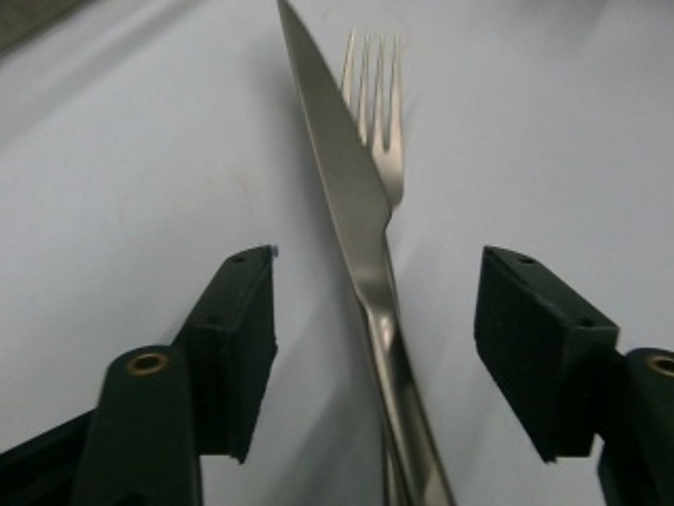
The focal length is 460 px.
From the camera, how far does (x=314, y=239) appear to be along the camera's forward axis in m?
0.144

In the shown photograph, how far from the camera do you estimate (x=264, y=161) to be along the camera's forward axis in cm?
15.7

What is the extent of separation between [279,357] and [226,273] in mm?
44

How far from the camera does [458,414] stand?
12.2 centimetres

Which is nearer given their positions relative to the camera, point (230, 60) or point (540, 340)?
point (540, 340)

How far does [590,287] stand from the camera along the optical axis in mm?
149

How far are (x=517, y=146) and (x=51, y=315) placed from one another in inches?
6.59

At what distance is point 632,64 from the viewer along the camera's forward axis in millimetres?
218

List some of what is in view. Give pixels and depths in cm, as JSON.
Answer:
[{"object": "fork", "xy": [378, 117], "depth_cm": 17.6}, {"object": "knife", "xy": [354, 199], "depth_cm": 13.4}]

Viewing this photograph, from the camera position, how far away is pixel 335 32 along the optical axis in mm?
199

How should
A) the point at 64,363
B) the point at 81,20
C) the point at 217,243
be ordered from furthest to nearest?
1. the point at 81,20
2. the point at 217,243
3. the point at 64,363

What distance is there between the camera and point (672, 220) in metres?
0.169

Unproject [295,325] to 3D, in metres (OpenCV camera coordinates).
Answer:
(-0.012, 0.020, 0.129)

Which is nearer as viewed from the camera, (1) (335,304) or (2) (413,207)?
(1) (335,304)

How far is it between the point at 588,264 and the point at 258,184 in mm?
114

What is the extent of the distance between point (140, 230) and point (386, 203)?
75 millimetres

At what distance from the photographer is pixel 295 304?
132 millimetres

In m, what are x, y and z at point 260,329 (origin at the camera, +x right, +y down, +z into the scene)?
(-0.014, 0.014, 0.084)
